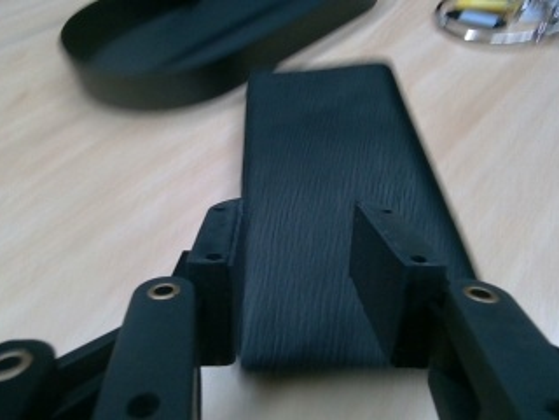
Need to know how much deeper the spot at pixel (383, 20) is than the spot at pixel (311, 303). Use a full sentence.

In this image, the spot at pixel (383, 20) is behind the spot at pixel (311, 303) by roughly 17.3 centimeters.

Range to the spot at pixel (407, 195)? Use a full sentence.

The camera is separated from the spot at pixel (407, 195) by 18.6 centimeters.

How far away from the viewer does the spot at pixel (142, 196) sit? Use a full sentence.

The spot at pixel (142, 196) is at a depth of 20.6 centimeters.

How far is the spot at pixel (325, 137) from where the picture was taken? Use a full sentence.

From the viewpoint of this photo, the spot at pixel (325, 137) is 21.4 centimeters away.

